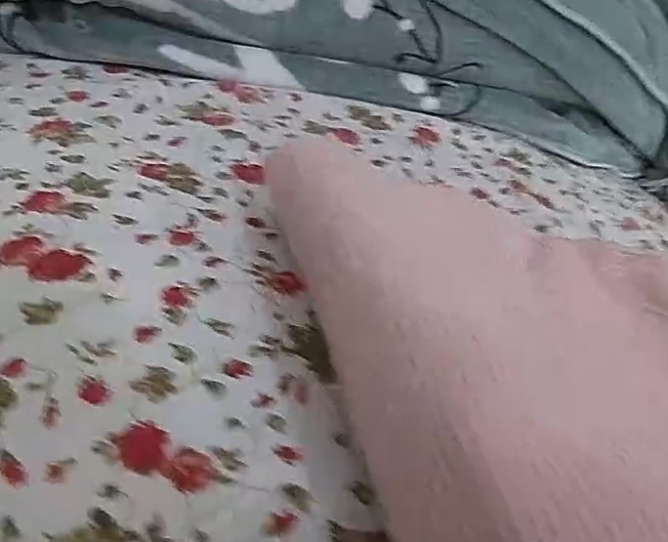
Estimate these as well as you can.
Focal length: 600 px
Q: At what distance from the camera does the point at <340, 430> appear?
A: That's 20.8 cm.
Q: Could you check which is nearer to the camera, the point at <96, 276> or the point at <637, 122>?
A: It looks like the point at <96, 276> is nearer.
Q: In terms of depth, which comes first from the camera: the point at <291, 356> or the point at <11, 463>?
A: The point at <11, 463>.
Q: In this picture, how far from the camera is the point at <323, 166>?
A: Depth: 28.3 cm.
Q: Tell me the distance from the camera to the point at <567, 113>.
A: Somewhere near 52.0 cm.
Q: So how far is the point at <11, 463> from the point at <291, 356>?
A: Somewhere around 11.2 cm.
